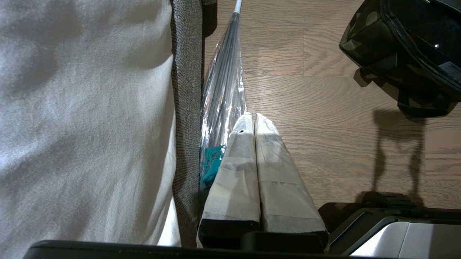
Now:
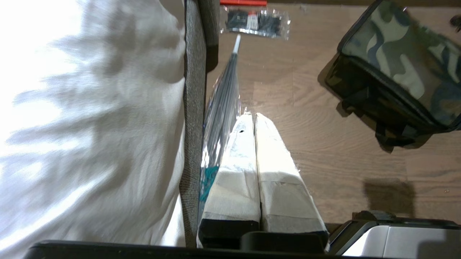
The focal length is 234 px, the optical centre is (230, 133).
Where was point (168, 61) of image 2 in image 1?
[143, 41]
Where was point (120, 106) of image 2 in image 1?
[54, 139]
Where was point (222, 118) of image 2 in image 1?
[223, 92]
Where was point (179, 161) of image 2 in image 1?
[170, 163]
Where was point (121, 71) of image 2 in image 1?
[54, 79]
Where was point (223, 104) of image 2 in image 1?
[224, 75]
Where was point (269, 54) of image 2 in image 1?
[277, 13]
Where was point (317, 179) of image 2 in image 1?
[327, 157]
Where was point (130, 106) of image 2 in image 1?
[77, 130]
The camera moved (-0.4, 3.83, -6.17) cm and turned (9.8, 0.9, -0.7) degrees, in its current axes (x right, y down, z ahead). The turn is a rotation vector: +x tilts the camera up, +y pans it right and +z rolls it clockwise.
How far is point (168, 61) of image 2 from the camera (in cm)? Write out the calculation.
In image 1: (143, 41)
Lens distortion: small
Without the rotation = (143, 41) rotated by (-9.8, -0.9, 0.7) degrees = (144, 83)
Disparity in x = 144 − 168 = -24 px
Pixels from centre = 144 − 230 = -86 px
Depth = (focal length × move right − pixels from centre × move ahead) / disparity = (234 × (-0.4) − (-86) × (-6.17)) / (-24) = (-93.6 − 530.62) / (-24) = -624.22 / (-24) = 26.0 cm
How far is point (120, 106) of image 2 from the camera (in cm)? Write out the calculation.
In image 1: (54, 139)
Lens distortion: small
Without the rotation = (54, 139) rotated by (-9.8, -0.9, 0.7) degrees = (44, 178)
Disparity in x = 44 − 120 = -76 px
Pixels from centre = 44 − 230 = -186 px
Depth = (focal length × move right − pixels from centre × move ahead) / disparity = (234 × (-0.4) − (-186) × (-6.17)) / (-76) = (-93.6 − 1147.62) / (-76) = -1241.22 / (-76) = 16.3 cm
